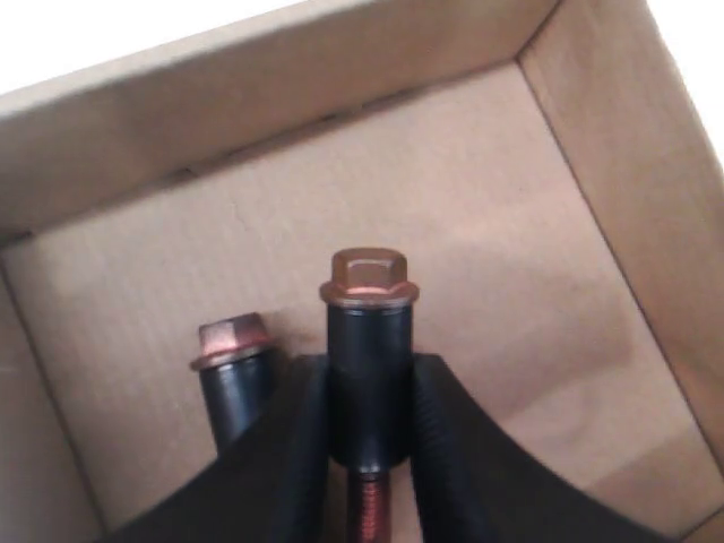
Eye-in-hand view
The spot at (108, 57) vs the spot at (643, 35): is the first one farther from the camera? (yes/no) yes
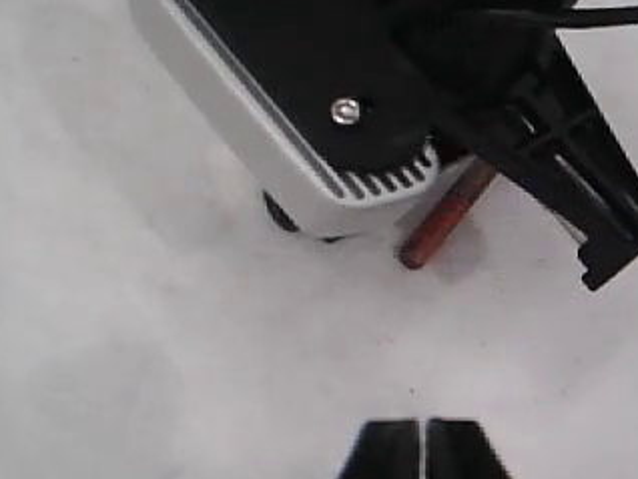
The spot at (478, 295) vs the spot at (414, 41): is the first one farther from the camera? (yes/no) yes
